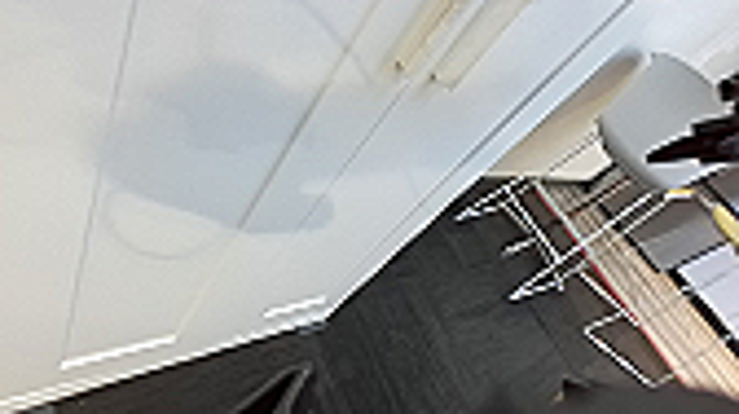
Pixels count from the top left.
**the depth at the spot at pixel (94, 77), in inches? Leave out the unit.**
12.1

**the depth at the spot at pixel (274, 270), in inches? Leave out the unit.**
30.9

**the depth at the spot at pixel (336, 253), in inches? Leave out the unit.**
33.8

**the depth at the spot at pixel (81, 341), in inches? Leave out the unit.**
25.9

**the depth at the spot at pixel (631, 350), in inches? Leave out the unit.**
89.5

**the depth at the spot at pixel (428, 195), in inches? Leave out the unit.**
32.2

